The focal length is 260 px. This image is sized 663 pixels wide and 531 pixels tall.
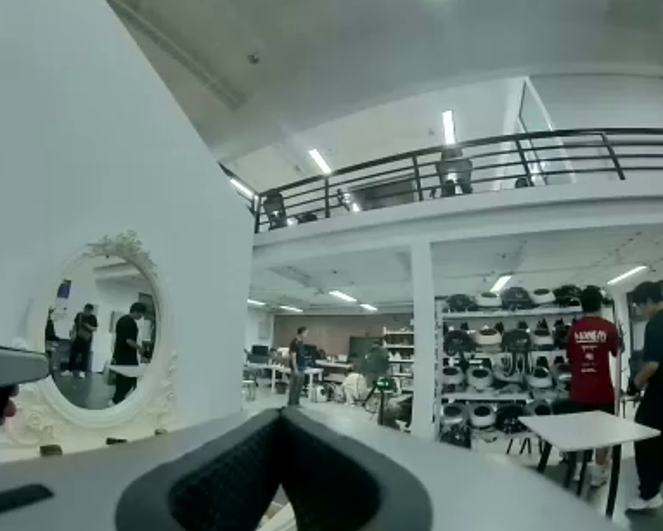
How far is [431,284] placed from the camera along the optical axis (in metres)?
2.78

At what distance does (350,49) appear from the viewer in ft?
11.06

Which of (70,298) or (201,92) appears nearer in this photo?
(70,298)

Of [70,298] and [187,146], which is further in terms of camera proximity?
[187,146]

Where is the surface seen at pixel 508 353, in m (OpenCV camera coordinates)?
(1.859, 0.870, 2.456)

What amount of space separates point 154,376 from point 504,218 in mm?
3295

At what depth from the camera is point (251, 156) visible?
211.79 inches

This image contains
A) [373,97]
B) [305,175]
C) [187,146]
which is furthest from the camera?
[305,175]

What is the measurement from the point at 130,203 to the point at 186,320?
0.56m

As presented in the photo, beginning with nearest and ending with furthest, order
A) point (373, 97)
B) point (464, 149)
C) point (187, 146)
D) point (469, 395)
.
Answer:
point (187, 146) → point (469, 395) → point (464, 149) → point (373, 97)

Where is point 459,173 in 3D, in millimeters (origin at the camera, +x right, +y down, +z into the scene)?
(1690, -1192, 3285)

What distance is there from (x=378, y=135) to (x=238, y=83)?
108.37 inches

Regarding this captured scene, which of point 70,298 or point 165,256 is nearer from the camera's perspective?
point 70,298

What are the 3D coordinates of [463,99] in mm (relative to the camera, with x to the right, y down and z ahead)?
(2283, -2766, 3933)

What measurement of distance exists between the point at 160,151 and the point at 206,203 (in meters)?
0.35

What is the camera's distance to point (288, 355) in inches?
251.19

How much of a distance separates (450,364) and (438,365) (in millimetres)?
211

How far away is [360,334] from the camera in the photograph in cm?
681.1

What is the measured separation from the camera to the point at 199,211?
117.8cm

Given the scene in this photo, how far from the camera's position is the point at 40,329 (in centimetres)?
45.9

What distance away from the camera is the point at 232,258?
1406 millimetres

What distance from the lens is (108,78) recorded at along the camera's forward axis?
68.9 centimetres

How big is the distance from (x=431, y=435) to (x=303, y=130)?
4986 mm
